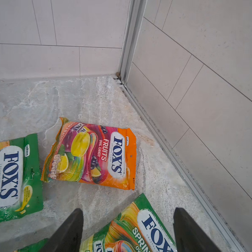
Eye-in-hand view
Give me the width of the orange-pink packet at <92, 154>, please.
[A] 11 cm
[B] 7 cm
A
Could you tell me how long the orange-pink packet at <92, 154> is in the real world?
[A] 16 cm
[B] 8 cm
A
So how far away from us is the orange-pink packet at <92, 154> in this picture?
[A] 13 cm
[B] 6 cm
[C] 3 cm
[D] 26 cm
D
